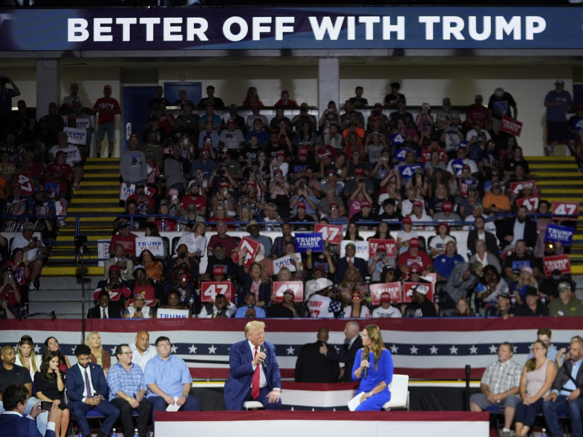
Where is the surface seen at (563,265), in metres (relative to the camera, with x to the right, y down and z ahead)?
(4.63, 0.81, 16.86)

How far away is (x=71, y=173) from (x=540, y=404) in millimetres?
12168

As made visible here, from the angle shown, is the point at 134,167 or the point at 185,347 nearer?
the point at 185,347

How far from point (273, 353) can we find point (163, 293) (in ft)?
16.4

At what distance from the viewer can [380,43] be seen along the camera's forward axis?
21372 millimetres

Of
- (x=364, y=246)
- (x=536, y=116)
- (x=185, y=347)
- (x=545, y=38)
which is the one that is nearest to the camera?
(x=185, y=347)

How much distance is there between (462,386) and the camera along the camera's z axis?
45.1ft

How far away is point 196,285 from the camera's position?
57.0 ft

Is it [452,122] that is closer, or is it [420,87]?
[452,122]

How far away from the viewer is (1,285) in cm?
1722

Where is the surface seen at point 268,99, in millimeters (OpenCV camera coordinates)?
(-613, -3149, 26242)

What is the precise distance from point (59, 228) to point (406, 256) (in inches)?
291

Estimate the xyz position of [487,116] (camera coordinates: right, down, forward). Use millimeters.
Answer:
(4444, -2306, 22503)

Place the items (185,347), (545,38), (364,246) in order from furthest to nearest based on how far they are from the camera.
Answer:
(545,38), (364,246), (185,347)

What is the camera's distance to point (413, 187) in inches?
763

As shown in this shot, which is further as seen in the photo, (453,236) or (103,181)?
(103,181)

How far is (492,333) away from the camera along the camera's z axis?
14.4m

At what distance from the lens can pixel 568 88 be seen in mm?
26006

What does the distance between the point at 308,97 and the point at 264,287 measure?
1046 cm

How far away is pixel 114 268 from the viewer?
17.2 meters

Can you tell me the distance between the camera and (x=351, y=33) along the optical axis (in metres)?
21.3

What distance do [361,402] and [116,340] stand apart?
14.3ft

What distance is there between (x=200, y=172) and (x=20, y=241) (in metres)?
3.83
